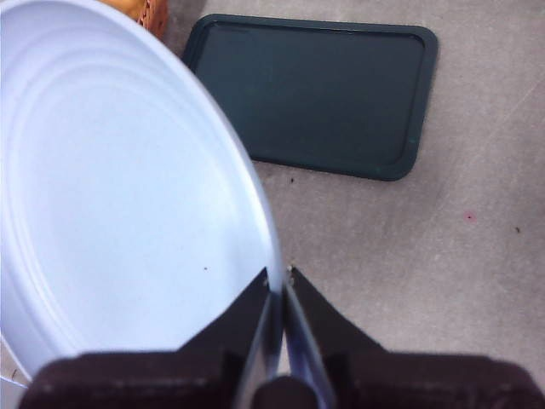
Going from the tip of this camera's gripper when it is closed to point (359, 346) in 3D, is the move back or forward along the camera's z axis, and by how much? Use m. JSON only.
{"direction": "back", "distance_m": 0.052}

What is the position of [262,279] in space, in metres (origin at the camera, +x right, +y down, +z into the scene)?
(-0.005, 0.023, 0.118)

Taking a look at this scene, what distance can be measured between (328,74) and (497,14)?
0.17m

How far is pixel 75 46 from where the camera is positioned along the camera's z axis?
0.517 feet

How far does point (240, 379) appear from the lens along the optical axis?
0.243 ft

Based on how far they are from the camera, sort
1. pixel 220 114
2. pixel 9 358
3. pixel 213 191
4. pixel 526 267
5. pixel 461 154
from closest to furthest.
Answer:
pixel 220 114 → pixel 213 191 → pixel 526 267 → pixel 461 154 → pixel 9 358

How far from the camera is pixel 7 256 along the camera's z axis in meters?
0.21

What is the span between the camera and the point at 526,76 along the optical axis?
0.36m

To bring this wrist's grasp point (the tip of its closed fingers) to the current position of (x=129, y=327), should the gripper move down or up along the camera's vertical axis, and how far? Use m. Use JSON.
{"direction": "down", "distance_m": 0.037}

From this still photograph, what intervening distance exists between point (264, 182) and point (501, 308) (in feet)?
0.76

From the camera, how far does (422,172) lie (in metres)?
0.35

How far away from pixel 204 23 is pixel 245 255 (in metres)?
0.39

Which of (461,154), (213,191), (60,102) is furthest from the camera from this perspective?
(461,154)

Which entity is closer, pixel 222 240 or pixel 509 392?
pixel 509 392

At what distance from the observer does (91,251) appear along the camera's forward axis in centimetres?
20.0

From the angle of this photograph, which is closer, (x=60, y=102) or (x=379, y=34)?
(x=60, y=102)

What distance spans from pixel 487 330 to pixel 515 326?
2.1 cm

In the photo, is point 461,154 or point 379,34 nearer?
point 461,154

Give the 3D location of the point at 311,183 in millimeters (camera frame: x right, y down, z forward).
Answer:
(31, -19, 371)

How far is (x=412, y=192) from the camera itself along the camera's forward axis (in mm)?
349

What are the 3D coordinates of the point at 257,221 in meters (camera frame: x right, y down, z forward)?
(-0.007, 0.006, 0.121)

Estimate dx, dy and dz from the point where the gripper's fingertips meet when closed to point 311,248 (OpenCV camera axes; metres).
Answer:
(0.030, 0.016, 0.219)

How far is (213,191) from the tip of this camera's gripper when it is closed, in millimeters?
45

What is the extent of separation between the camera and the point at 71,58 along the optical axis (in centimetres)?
16.2

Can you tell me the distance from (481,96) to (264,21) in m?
0.24

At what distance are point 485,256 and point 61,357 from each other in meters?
0.31

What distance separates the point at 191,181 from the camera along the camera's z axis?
15.8 cm
